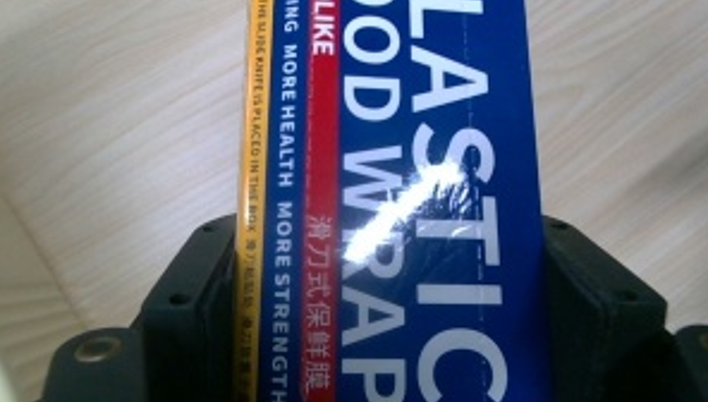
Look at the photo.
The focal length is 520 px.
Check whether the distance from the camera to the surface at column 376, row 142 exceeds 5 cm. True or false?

True.

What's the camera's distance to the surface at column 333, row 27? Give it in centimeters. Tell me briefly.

9.7 cm.

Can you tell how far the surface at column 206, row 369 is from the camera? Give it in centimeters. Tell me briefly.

Close to 7.0 cm.

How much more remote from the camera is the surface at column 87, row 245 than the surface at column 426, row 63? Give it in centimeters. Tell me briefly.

Looks like 20.0 cm.

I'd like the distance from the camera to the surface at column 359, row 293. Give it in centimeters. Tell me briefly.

Maybe 8.5 cm.

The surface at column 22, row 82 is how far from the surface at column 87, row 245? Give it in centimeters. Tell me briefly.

approx 10.5 cm

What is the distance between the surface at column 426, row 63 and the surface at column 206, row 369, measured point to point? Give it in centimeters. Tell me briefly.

Roughly 6.6 cm in a straight line.

